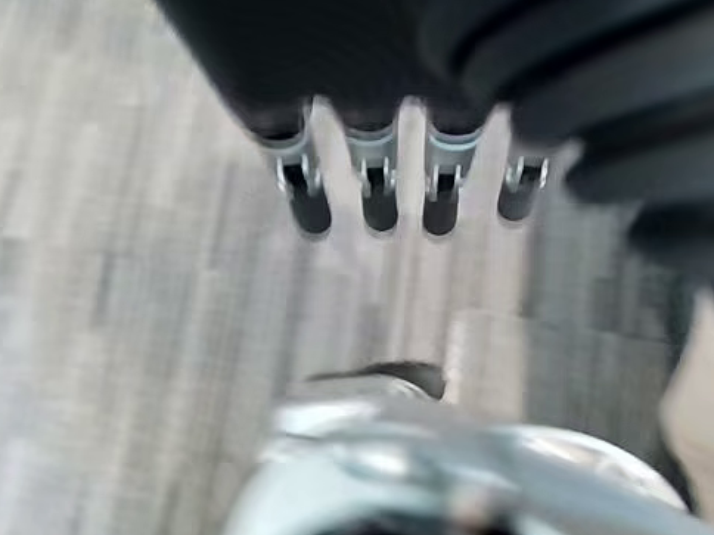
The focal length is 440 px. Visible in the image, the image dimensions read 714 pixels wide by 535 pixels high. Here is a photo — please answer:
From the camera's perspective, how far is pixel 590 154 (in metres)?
0.070

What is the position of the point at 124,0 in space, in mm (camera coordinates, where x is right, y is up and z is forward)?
(-337, 390, 681)

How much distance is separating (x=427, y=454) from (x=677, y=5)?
0.167 metres

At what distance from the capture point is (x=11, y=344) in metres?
0.633

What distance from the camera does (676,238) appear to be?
7.9cm

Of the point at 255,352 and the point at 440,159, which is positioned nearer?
the point at 440,159

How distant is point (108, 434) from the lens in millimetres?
615

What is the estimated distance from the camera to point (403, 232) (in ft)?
2.057

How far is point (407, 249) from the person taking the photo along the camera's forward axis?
0.624 metres

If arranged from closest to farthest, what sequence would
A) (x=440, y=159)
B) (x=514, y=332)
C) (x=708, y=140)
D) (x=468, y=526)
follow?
1. (x=708, y=140)
2. (x=440, y=159)
3. (x=468, y=526)
4. (x=514, y=332)

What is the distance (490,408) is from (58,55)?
2.580ft

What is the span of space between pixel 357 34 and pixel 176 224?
62.4 cm

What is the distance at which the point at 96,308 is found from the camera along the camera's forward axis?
0.634 m

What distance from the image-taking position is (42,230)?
64.9 cm

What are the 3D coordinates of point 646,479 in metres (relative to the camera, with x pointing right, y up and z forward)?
(0.153, -0.112, 0.226)

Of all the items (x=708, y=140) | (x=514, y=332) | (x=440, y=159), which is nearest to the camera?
(x=708, y=140)

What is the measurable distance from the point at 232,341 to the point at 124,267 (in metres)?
0.179

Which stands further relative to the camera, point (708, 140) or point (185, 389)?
point (185, 389)

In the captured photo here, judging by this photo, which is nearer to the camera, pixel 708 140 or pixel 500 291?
pixel 708 140

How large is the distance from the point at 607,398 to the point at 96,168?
2.524 ft

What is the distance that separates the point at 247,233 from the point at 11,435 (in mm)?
397

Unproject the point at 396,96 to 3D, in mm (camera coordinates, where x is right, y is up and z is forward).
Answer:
(7, 32, 84)

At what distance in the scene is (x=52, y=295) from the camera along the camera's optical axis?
63.8 cm
